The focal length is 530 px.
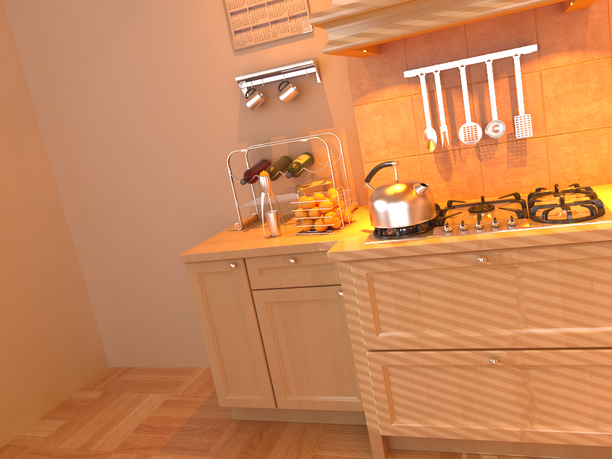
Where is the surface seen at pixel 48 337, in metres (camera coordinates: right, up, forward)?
(-1.48, -0.63, 3.06)

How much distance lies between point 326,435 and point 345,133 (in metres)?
1.38

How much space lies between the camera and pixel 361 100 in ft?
7.59

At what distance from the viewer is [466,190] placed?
7.44 ft

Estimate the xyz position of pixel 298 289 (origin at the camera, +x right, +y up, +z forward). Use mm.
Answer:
(-30, -244, 2156)

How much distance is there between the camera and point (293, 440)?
7.60 ft

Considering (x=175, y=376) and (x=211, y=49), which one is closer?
(x=211, y=49)

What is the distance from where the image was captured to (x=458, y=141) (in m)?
2.22

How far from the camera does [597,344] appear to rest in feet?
5.48

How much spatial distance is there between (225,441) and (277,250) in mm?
959

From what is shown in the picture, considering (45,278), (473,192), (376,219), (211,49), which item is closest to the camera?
(376,219)

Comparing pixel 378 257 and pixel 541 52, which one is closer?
pixel 378 257

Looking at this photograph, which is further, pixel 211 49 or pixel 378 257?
pixel 211 49

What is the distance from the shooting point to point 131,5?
2.73 m

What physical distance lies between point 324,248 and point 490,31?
1.07m

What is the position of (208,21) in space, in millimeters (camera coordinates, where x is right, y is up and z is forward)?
(-479, 1024, 2614)

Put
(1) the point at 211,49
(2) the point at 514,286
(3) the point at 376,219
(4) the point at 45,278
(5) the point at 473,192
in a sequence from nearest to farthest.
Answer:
(2) the point at 514,286 < (3) the point at 376,219 < (5) the point at 473,192 < (1) the point at 211,49 < (4) the point at 45,278

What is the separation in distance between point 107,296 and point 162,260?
511 millimetres

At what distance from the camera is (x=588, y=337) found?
1.67 m

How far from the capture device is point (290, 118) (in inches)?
103

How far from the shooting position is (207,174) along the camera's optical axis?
2847mm

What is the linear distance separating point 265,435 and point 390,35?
5.78 feet

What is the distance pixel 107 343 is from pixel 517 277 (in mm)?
2679
